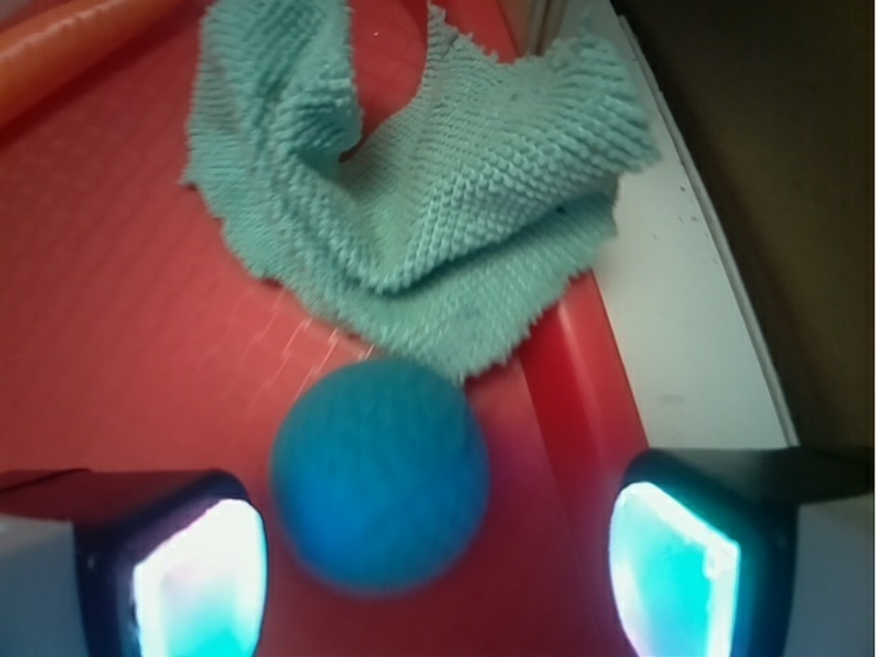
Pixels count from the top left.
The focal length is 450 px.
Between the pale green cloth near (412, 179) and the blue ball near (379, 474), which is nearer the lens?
Closer: the blue ball
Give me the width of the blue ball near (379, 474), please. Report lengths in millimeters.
roughly 38 mm
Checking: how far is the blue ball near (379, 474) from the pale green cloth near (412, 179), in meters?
0.059 m
